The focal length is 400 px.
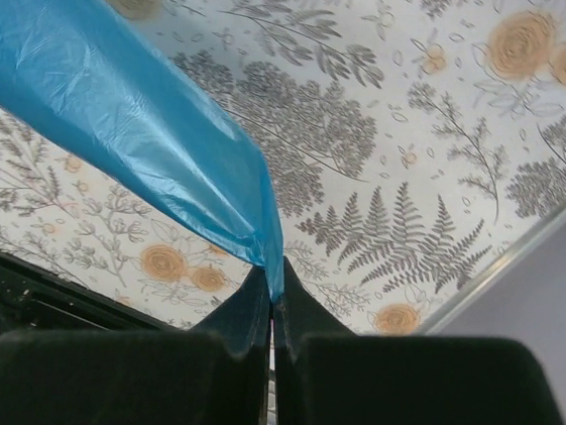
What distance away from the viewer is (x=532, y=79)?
255 mm

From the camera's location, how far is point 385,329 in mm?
372

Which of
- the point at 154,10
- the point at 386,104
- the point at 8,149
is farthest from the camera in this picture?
the point at 8,149

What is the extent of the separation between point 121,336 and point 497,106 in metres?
0.291

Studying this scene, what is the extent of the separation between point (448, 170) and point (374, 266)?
0.098 meters

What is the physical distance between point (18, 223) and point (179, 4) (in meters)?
0.221

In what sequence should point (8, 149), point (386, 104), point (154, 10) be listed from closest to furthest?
point (154, 10), point (386, 104), point (8, 149)

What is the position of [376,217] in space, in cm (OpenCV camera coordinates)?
(7.3, 0.4, 31.0)

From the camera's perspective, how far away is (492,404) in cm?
3.1

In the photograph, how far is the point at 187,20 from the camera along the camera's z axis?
241mm

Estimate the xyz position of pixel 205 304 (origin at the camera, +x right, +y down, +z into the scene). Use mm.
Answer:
(-71, 84, 360)

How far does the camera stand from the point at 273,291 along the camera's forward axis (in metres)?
0.106

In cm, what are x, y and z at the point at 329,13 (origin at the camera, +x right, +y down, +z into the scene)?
(2.8, -12.0, 23.8)

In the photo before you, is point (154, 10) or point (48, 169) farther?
point (48, 169)

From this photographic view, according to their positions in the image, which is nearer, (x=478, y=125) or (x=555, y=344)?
(x=478, y=125)

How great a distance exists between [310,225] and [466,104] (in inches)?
5.50

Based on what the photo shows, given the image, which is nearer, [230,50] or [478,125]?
[230,50]

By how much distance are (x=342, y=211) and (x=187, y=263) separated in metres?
0.139

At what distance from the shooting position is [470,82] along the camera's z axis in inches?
10.12

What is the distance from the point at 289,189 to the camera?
29.9 centimetres

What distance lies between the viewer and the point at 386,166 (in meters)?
0.288

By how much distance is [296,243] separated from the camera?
0.324 metres
